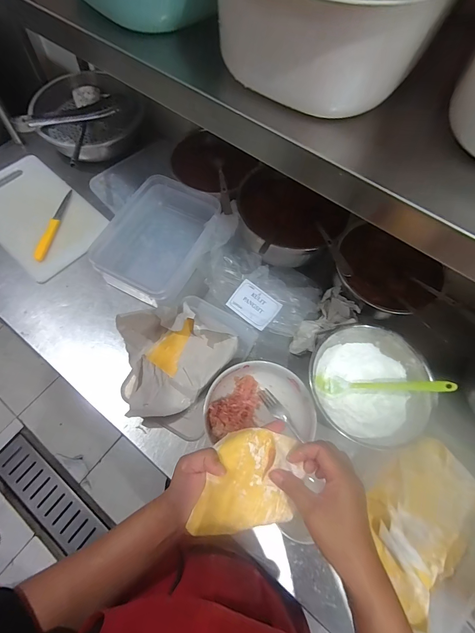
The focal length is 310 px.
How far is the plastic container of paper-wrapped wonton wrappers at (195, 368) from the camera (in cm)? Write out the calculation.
Edges: (189, 295), (188, 441)
True size ≈ 24.8 cm
Size in the image = √((189 − 188)² + (441 − 295)²) = 146 px
Distance = focal length × true size ÷ size in the image = 310 × 24.8 ÷ 146 = 52.7 cm
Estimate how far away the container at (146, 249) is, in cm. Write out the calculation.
Edges: (181, 184), (131, 296)
True size ≈ 24.3 cm
Size in the image = √((181 − 131)² + (296 − 184)²) = 123 px
Distance = focal length × true size ÷ size in the image = 310 × 24.3 ÷ 123 = 61.2 cm
